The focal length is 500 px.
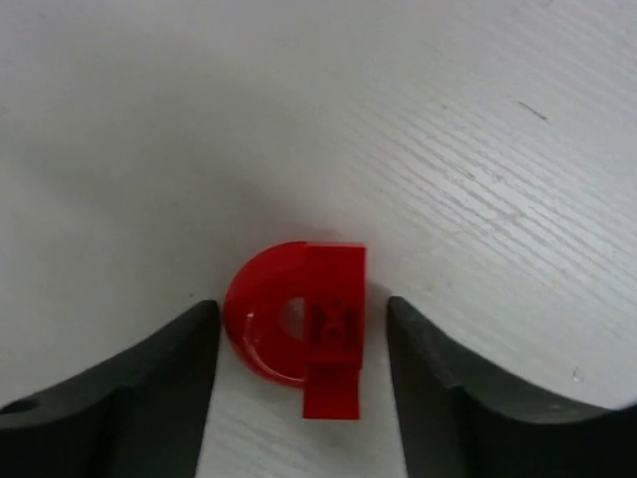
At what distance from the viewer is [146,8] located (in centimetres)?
13.9

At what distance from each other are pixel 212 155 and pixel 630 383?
0.146 metres

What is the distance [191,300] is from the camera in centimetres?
15.1

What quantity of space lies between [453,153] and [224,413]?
10.5 cm

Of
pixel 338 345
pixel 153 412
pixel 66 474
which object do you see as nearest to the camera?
pixel 66 474

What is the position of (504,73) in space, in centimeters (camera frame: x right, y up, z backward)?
(5.3, 4.7, -14.3)

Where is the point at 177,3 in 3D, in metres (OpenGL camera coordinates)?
(-0.039, 0.065, -0.139)

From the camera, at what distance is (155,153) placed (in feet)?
0.475

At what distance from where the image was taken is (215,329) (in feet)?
0.469

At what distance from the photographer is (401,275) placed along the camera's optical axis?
0.150 m

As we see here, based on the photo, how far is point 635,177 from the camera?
5.79 inches

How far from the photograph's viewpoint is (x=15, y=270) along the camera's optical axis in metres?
0.149

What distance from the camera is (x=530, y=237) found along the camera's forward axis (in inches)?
5.87

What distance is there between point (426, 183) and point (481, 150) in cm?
1.8

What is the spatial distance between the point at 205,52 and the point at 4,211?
75 mm

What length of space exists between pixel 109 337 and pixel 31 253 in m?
0.034

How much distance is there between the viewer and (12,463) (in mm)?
50

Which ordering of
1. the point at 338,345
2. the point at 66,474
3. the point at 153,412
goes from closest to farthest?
1. the point at 66,474
2. the point at 153,412
3. the point at 338,345

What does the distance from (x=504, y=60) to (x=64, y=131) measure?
0.127 m

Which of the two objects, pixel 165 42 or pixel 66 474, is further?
pixel 165 42

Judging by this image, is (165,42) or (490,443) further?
(165,42)

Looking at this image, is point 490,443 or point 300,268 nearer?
point 490,443

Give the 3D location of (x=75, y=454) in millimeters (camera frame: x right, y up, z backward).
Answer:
(-30, -27, -62)
